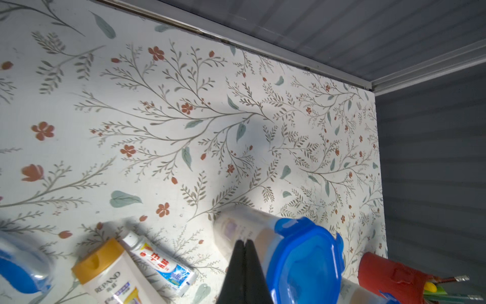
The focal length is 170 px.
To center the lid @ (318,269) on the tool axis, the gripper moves 7 cm to the right and 7 cm down.
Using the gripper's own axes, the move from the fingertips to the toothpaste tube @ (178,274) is 8 cm to the left, 14 cm down and 7 cm forward.
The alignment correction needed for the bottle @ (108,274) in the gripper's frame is 14 cm to the left and 9 cm down.
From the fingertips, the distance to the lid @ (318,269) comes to 10 cm.
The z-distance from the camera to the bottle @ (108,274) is 17 cm.
